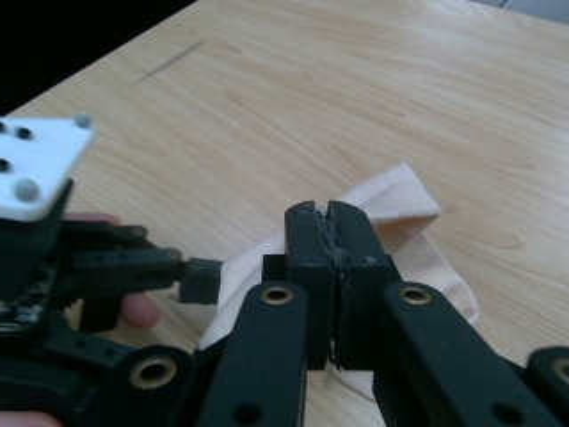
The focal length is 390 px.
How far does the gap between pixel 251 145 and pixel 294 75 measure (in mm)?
91

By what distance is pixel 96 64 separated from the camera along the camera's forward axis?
1.313 feet

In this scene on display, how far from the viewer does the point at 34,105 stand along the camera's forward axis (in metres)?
0.37

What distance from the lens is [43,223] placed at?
4.85 inches

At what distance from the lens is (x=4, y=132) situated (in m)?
0.12

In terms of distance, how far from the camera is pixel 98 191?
0.29 metres

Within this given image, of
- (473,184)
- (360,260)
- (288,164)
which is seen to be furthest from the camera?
(288,164)

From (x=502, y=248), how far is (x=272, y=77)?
0.775 feet

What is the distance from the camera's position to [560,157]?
259 millimetres

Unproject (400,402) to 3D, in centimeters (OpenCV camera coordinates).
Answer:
(2.0, 3.3, 6.7)

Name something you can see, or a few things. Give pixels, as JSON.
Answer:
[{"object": "cream-coloured sock", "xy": [399, 207]}]

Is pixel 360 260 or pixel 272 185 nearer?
pixel 360 260

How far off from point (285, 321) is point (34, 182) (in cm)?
9.7

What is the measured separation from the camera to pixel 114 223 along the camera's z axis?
0.23 metres

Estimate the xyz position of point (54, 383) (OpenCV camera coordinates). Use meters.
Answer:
(-0.071, 0.052, 0.119)

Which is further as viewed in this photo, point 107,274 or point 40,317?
point 107,274

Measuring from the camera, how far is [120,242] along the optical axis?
186mm

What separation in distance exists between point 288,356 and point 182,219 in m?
0.23
